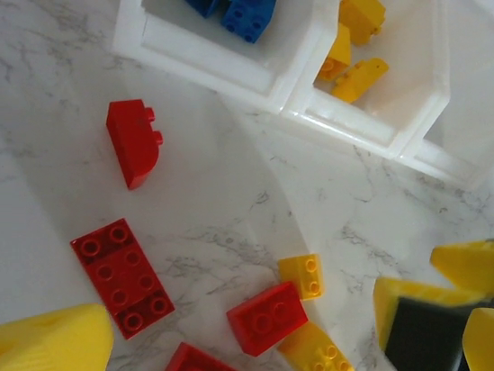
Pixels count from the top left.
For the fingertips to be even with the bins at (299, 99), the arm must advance 21 cm.
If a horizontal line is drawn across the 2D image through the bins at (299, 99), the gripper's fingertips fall below it.
